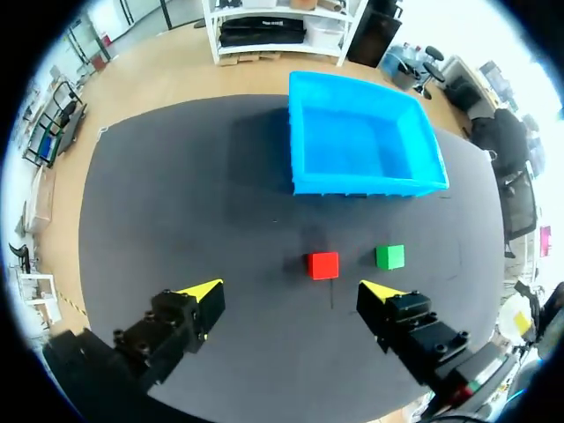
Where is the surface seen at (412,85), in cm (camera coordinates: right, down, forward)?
(122.2, -130.4, 119.5)

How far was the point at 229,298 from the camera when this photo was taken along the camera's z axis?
21.0cm

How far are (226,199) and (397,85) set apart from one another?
6.624 feet

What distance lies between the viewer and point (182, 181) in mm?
230

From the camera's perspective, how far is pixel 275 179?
24.3 cm

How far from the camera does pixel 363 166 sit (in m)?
0.255

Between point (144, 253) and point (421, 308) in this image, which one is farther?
point (144, 253)

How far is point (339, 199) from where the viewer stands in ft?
0.805

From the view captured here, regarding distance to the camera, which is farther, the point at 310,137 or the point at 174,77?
the point at 174,77

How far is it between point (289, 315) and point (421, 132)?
13.47 inches

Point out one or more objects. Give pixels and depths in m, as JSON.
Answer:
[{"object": "red cube", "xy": [322, 263], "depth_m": 0.200}, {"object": "green cube", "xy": [389, 257], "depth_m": 0.208}, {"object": "box", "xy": [361, 146], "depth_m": 0.261}]

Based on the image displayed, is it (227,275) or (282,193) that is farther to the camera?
(282,193)

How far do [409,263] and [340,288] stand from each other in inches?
4.82

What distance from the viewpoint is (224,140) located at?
0.247 meters

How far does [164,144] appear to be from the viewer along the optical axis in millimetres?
235

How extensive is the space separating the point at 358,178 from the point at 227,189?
6.38 inches

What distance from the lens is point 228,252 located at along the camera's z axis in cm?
22.0

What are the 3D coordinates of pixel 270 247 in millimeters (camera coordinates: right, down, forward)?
(-25, 39, 226)
